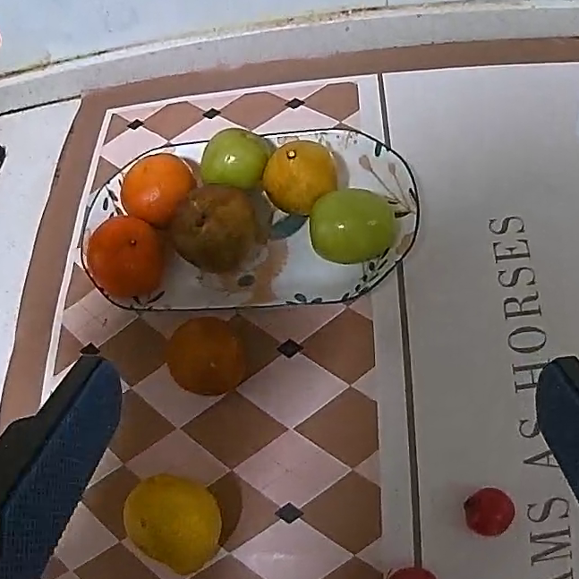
- In a horizontally flipped copy of this image, which side of the dark fruit near (487,507) would the yellow fruit near (174,515) be on, left or right?
- Right
- To shove the yellow fruit near (174,515) toward the middle of the image, which side of it do you press on, right or left?
- Left
- To widen the gap between the dark fruit near (487,507) and the green fruit near (353,225), which way in the picture should the dark fruit near (487,507) be slid, right or left?
- Right
